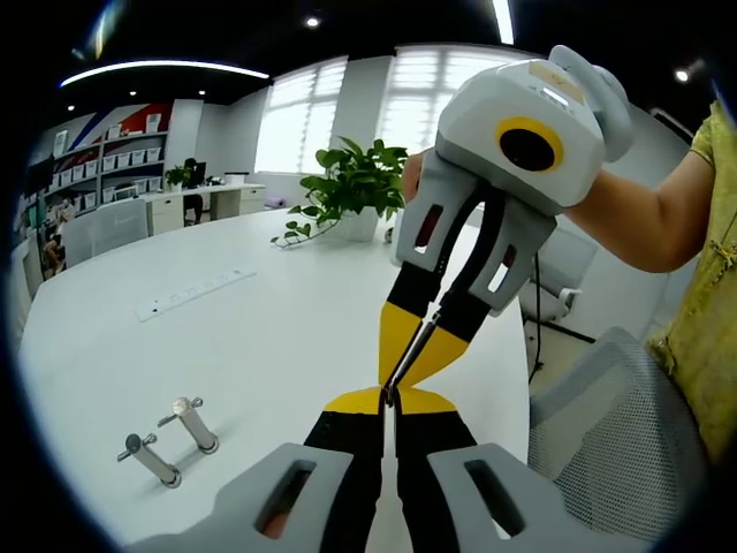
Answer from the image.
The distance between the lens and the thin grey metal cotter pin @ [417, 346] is 4.9 inches.
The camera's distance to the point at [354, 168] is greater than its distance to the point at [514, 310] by 8.9 inches.
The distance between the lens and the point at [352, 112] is 93.2 inches.
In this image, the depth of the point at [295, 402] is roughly 9.1 inches.
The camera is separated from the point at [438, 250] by 4.7 inches.
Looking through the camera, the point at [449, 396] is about 10.8 inches away.
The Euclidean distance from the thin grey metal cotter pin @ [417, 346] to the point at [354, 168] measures 30.0 inches.
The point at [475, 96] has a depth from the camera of 2.4 inches.
